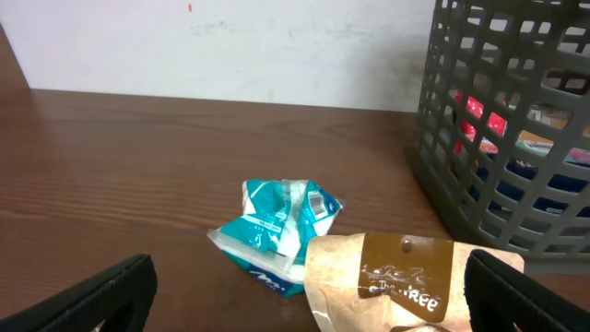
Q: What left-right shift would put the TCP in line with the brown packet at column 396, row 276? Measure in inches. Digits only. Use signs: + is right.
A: 3.0
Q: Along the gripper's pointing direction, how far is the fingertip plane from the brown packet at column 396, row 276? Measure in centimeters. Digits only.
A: 9.7
